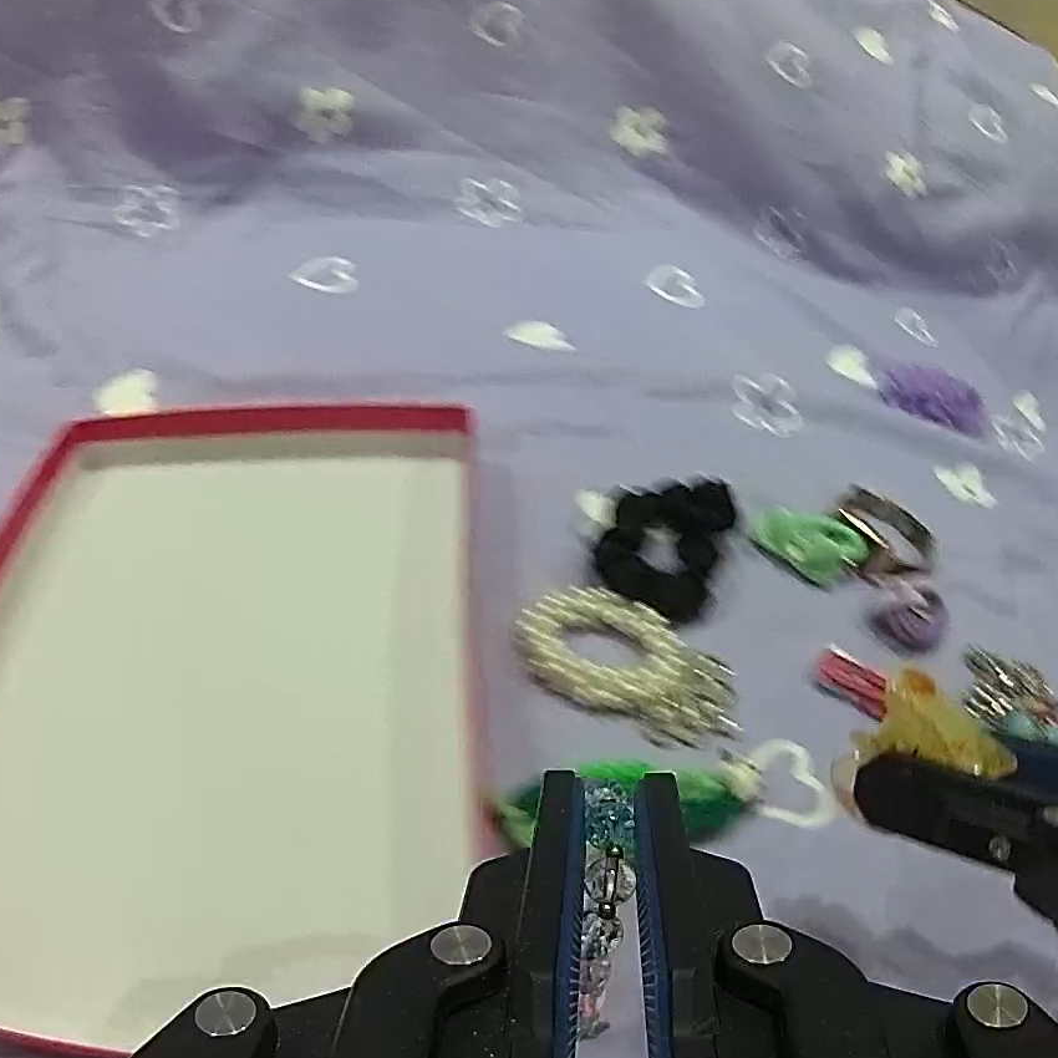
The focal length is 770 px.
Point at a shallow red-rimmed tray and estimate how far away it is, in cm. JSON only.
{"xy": [179, 757], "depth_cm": 23.3}
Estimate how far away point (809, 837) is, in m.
0.26
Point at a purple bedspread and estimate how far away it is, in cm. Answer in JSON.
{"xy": [41, 105], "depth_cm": 32.9}
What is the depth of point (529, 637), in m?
0.29
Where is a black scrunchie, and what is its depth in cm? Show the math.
Location: (698, 509)
Endpoints: (614, 511), (717, 563)
Span in the image = sqrt((717 - 614)^2 + (563 - 511)^2) = 115 px
Actual span: about 5.0 cm
Depth = focal length * actual span / span in the image = 770 * 5.0 / 115 = 33.5 cm
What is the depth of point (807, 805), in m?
0.27
